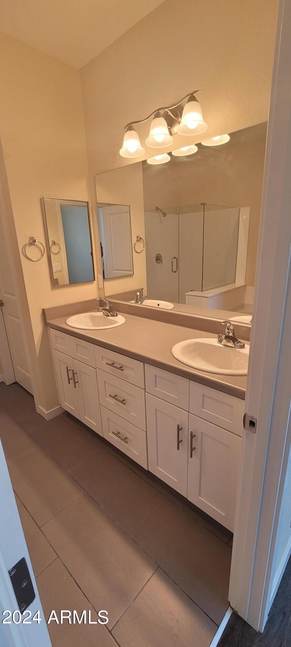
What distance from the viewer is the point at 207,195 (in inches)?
60.3

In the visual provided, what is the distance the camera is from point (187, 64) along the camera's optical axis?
4.60 feet

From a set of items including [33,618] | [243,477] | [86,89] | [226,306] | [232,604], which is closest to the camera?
[33,618]

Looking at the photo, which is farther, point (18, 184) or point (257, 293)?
point (18, 184)

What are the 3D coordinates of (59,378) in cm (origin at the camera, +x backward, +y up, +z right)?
(-215, -44, -69)

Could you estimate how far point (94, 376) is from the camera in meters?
1.75

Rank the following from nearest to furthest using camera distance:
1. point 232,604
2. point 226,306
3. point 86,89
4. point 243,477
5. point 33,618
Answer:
point 33,618 < point 243,477 < point 232,604 < point 226,306 < point 86,89

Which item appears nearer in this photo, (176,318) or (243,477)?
(243,477)

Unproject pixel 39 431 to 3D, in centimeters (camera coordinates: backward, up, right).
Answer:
(-213, -86, -85)

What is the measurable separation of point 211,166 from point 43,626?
1.81m

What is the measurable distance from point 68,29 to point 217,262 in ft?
5.41

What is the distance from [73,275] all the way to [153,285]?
71 cm

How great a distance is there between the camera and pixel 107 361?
1.60 metres

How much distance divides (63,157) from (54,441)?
7.00 ft

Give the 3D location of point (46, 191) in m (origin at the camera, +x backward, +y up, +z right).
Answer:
(-1.94, 0.96, -0.72)

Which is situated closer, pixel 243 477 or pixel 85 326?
pixel 243 477

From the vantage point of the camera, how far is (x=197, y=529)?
4.42 feet

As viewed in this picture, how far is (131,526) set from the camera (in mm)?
1373

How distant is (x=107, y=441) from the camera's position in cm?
194

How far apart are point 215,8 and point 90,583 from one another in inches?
104

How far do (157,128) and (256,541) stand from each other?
1.95 metres

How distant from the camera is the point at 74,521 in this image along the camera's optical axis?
4.65ft

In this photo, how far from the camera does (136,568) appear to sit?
1193mm
